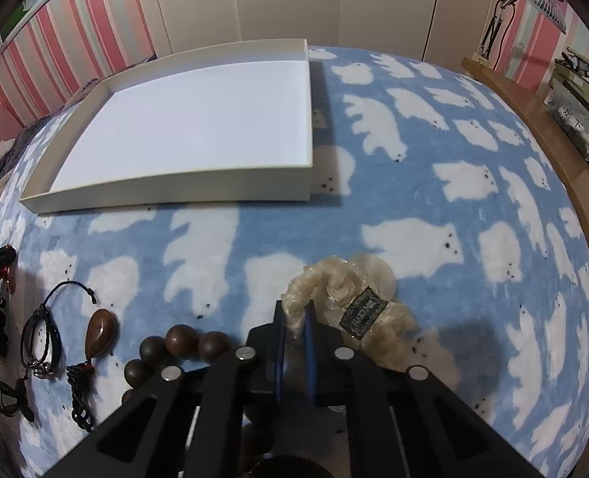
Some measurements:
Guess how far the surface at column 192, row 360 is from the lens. Approx. 11 cm
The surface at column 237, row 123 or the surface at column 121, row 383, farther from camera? The surface at column 237, row 123
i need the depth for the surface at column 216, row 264 Approx. 14 cm
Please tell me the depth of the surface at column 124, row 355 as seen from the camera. Approx. 11 cm
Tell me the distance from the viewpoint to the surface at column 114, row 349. Approx. 11 cm
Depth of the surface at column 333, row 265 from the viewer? Approx. 12 cm
